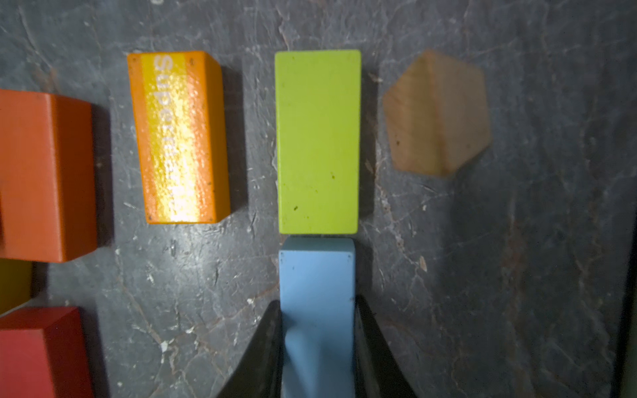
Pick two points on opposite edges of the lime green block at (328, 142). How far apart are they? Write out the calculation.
Real size ≈ 2.9 cm
Endpoints: (276, 142), (359, 142)
Size in the image = 359 − 276 = 83 px
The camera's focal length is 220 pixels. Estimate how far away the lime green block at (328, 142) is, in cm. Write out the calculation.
Distance from the camera = focal length × real size ÷ size in the image = 220 × 2.9 ÷ 83 = 7.7 cm
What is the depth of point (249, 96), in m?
0.091
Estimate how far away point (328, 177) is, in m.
0.079
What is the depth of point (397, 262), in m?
0.098
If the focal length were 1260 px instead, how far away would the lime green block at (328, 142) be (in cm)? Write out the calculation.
Distance from the camera = focal length × real size ÷ size in the image = 1260 × 2.9 ÷ 83 = 44.0 cm
